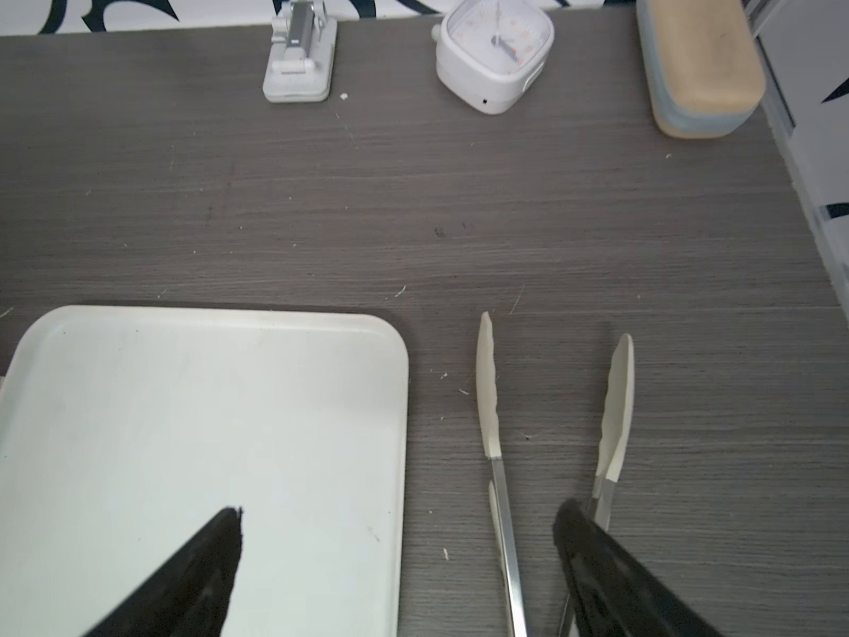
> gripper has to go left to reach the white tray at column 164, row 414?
yes
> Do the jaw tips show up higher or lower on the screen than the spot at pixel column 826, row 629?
higher
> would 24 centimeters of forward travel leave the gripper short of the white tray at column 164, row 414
no
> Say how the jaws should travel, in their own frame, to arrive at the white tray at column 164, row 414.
left by 17.2 centimeters, then down by 8.8 centimeters, then forward by 14.7 centimeters
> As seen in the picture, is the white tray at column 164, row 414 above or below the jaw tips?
above
